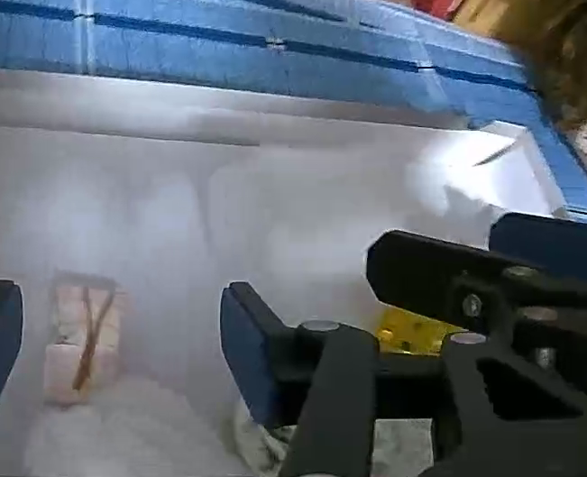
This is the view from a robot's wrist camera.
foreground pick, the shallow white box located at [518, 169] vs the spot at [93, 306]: spot at [93, 306]
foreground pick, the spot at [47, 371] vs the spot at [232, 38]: spot at [47, 371]
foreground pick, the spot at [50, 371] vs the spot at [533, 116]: spot at [50, 371]
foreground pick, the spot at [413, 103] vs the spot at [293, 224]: spot at [293, 224]
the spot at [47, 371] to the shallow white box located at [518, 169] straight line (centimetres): 27.2
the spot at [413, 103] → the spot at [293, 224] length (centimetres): 14.4
